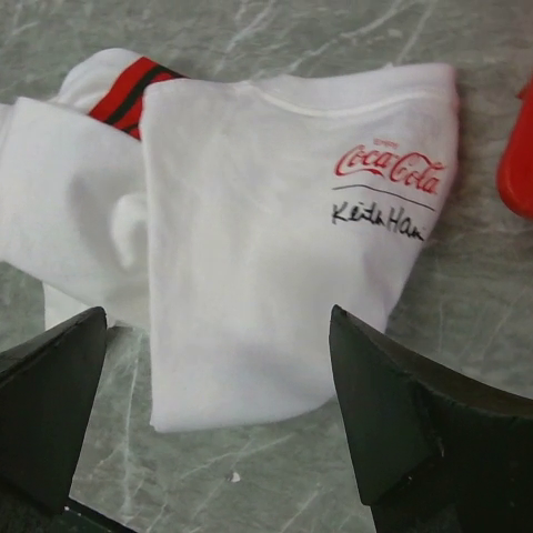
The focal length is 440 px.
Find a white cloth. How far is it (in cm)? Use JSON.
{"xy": [297, 189], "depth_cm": 23.4}
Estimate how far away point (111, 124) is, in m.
0.272
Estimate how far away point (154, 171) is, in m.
0.250
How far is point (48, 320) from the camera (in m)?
0.324
